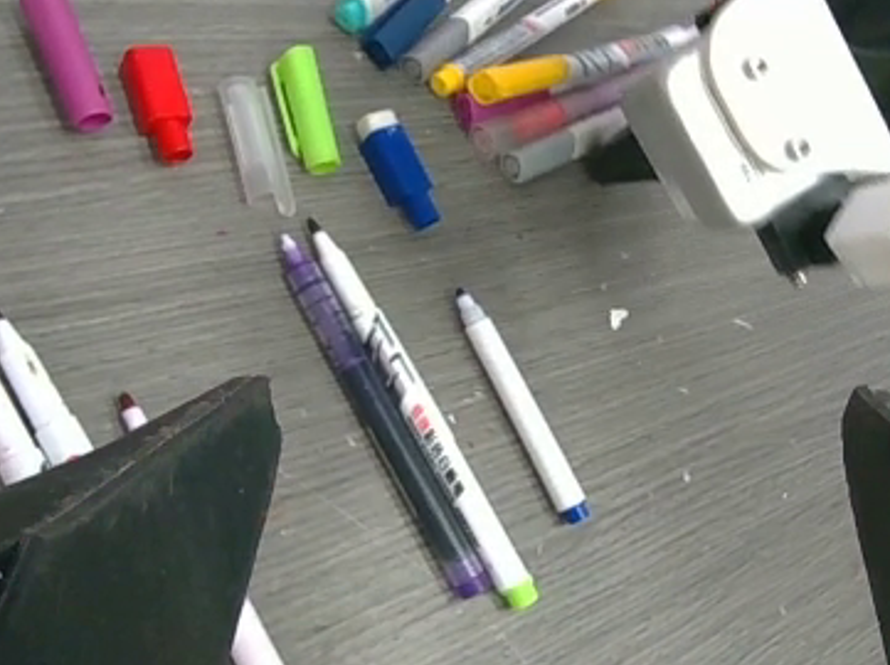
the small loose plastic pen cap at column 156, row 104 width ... 16 millimetres.
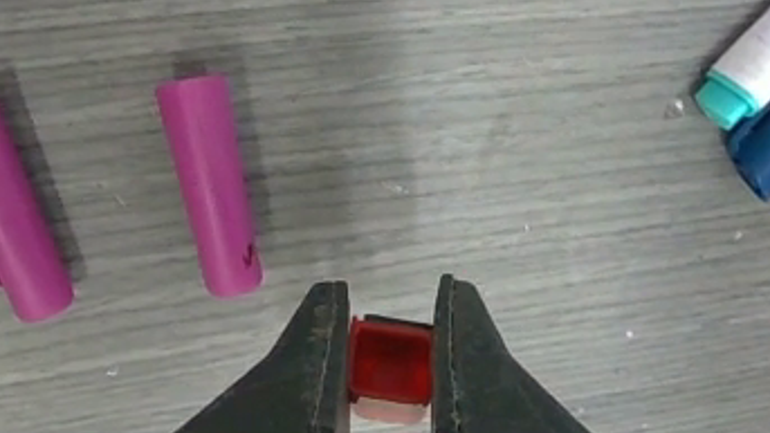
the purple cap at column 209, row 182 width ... 12 millimetres.
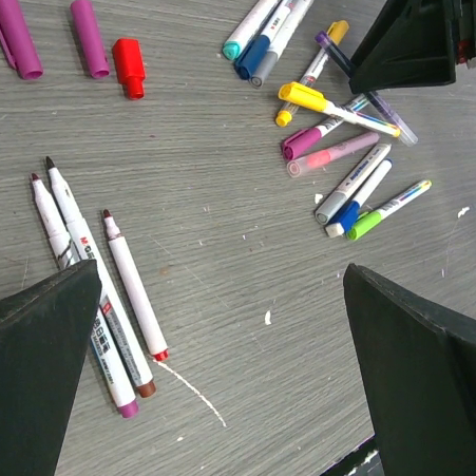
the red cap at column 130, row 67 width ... 16 millimetres.
